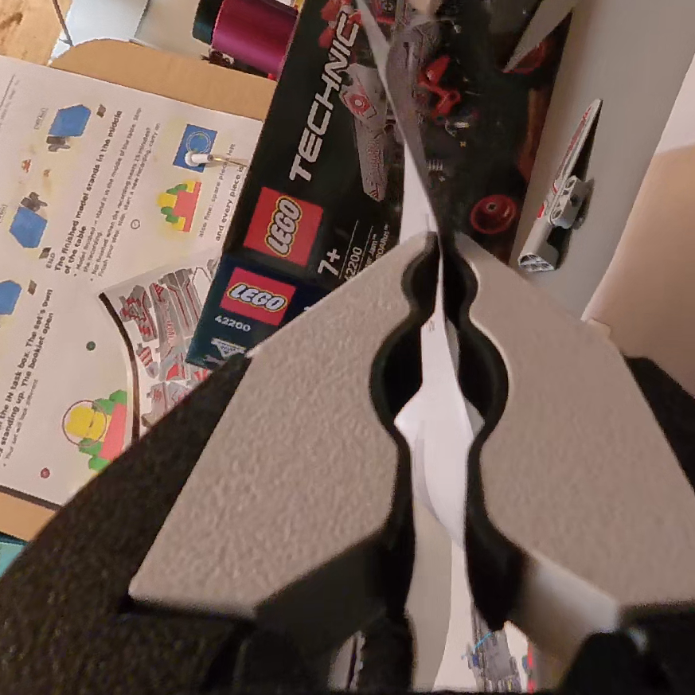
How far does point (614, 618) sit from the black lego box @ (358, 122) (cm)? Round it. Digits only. 29
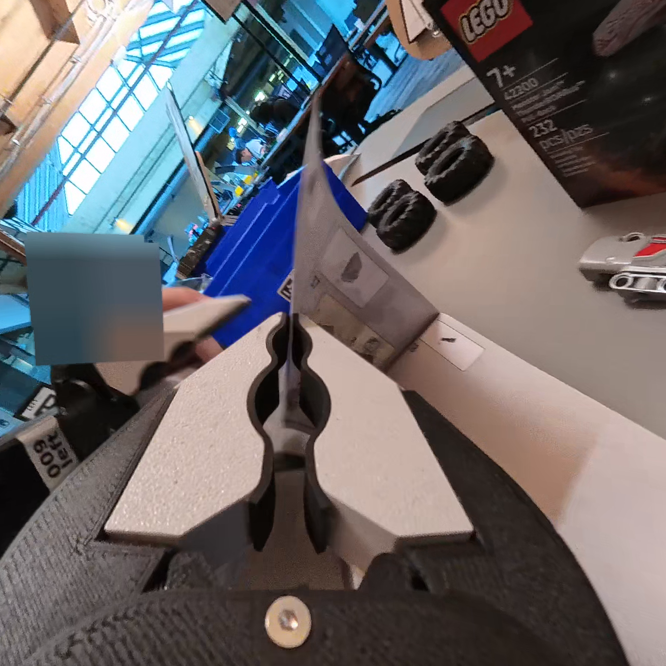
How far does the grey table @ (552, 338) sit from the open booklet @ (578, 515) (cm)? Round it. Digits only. 9
